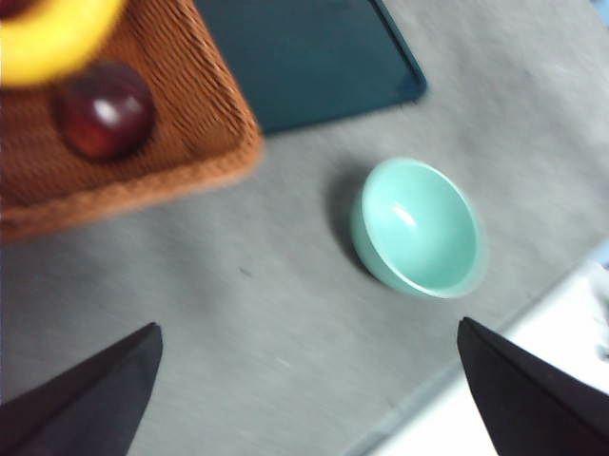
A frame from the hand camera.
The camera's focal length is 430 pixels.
**Scanning upward from the bottom edge of the image, which of the round glossy dark maroon plum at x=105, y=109 or the banana do you hit first?**
The round glossy dark maroon plum

**To slip past the banana without contact, should the gripper travel along the left or right part of the frame?**
Right

**Sorting by position in the frame with the lowest in the image listed first, which of the round glossy dark maroon plum or the banana comes first?**
The round glossy dark maroon plum

**As seen from the camera, a string stretched from the gripper to the banana would run in which direction, right or left?**
Left

**If a curtain were drawn across the photo starting from the left edge, would the round glossy dark maroon plum be hidden before the centre is?**
Yes

**To come at the round glossy dark maroon plum from its side facing the gripper, should you approach it from its left or right, in the camera's view?**
Right

